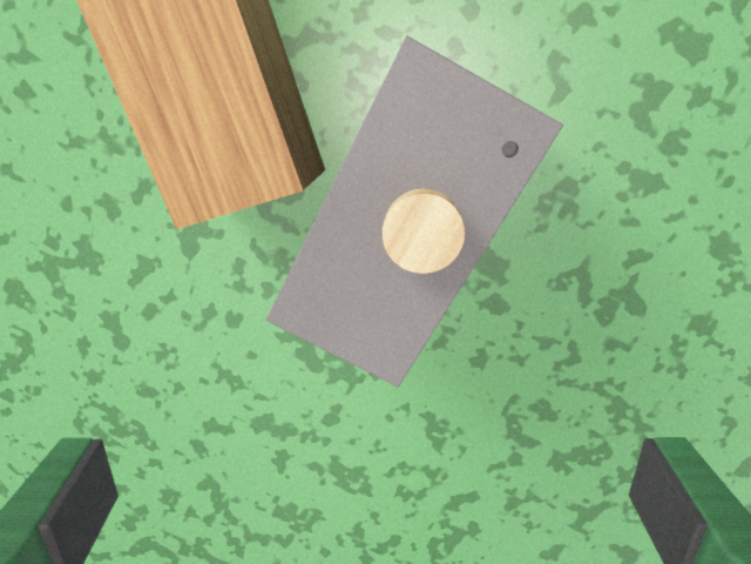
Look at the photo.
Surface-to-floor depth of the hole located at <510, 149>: 5 millimetres
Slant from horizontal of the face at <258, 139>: 0°
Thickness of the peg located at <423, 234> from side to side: 24 millimetres
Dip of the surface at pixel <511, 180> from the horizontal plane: 0°
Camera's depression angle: 69°
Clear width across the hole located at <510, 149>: 5 millimetres
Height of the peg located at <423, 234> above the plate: 8 millimetres
